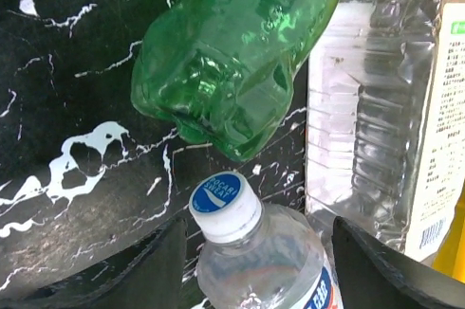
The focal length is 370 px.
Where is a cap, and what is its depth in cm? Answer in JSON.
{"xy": [226, 208], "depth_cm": 16.2}
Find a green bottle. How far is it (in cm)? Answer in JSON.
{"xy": [219, 60], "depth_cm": 12.3}
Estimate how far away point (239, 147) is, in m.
0.138
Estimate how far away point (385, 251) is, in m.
0.103
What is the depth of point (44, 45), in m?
0.140
